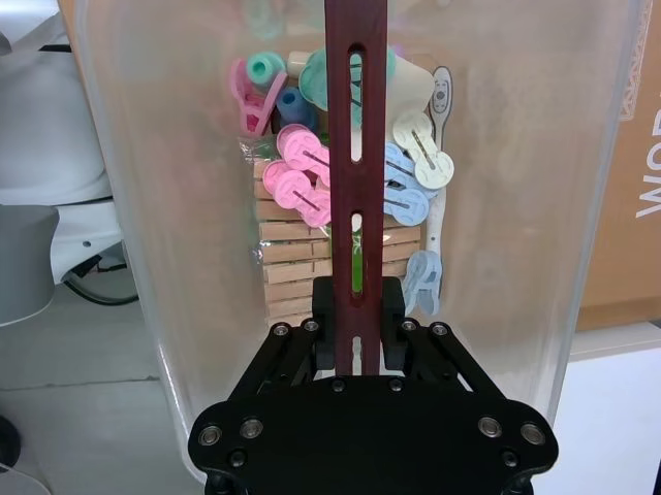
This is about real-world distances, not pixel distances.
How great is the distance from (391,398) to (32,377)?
111.0 cm

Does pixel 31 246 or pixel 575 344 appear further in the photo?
pixel 575 344

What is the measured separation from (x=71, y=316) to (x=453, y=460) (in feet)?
3.29

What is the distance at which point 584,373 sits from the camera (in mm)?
413

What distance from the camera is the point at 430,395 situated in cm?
11.8

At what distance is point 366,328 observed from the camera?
0.538ft

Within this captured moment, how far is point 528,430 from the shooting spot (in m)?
0.11

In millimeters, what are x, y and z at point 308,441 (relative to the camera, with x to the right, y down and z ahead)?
(-5, 50, 105)

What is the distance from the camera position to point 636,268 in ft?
1.38

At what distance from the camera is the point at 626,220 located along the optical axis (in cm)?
39.9

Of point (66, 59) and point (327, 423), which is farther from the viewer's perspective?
point (66, 59)

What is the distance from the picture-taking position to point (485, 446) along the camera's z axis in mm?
102

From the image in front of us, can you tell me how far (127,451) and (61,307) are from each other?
0.42 m

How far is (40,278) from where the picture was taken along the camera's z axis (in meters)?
0.34

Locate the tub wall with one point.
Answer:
(145, 206)

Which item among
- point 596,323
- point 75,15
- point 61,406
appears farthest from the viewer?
point 61,406

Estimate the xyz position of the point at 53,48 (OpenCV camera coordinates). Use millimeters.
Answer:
(-278, -202, 405)

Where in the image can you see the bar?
(354,156)

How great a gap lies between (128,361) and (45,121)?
68.6 cm
